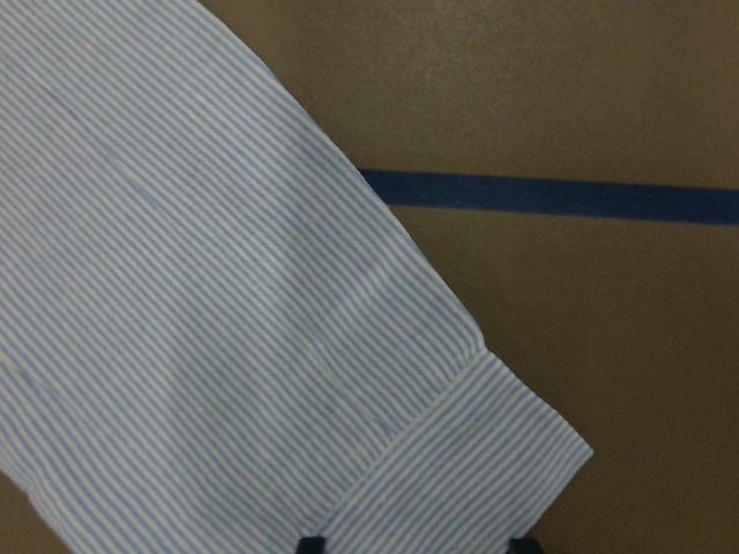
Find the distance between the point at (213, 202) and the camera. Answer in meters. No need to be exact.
approx. 0.16 m

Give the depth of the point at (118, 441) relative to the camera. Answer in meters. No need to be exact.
approx. 0.15 m

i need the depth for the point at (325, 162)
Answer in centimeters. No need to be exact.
approx. 16 cm

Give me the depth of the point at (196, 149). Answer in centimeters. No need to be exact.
approx. 16 cm

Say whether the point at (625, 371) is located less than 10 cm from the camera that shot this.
no

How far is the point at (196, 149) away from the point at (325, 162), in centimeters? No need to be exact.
approx. 4 cm

